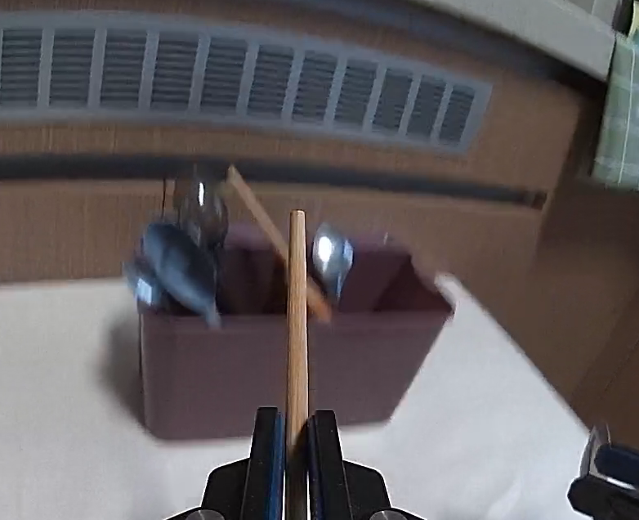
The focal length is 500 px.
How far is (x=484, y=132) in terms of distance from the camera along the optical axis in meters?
0.475

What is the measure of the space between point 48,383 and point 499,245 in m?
0.495

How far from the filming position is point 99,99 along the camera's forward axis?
321 millimetres

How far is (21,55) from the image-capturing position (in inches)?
11.00

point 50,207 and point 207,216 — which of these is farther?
point 50,207

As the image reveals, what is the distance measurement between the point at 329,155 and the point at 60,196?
0.735ft

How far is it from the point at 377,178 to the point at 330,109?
0.091 meters

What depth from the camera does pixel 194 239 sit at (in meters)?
0.279

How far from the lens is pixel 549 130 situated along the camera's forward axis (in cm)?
50.9

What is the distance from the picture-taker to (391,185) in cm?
47.7

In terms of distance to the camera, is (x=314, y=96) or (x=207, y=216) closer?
(x=207, y=216)

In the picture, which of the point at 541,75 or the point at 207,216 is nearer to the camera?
the point at 207,216

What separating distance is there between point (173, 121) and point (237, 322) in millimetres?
186

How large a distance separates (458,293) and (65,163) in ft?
1.346

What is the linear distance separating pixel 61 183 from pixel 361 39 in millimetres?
260

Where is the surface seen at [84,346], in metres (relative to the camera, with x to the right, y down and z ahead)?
(-0.170, 0.061, 0.333)

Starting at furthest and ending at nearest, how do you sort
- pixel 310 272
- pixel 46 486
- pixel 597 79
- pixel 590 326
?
pixel 590 326 > pixel 597 79 > pixel 310 272 > pixel 46 486

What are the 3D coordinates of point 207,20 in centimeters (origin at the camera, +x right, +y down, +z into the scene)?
(-7.7, -17.2, 32.3)

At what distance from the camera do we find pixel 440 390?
1.283 feet

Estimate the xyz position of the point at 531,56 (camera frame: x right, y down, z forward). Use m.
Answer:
(0.215, -0.207, 0.447)

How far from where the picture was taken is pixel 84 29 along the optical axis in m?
0.290

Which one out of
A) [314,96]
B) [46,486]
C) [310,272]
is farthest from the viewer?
[314,96]

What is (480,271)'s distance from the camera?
58.5cm
